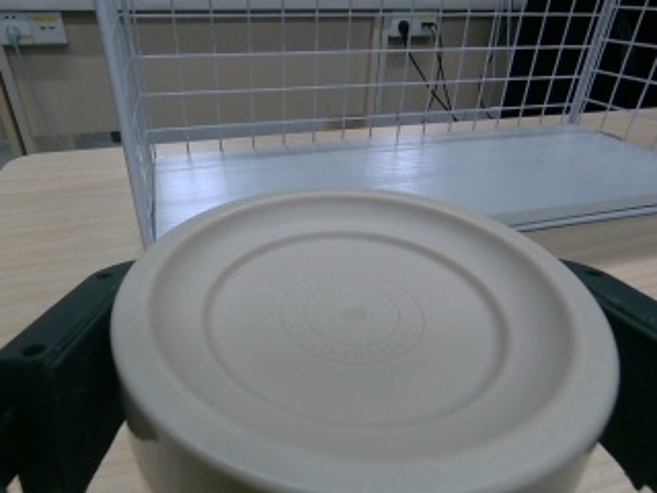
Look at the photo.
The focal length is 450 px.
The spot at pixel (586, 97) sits 0.432 meters from the camera.
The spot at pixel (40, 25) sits 1.207 meters from the camera.
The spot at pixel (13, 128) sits 1.319 meters from the camera.
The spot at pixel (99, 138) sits 1.428 meters from the camera.
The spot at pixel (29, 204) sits 0.287 meters from the camera.
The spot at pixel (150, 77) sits 1.368 meters from the camera.
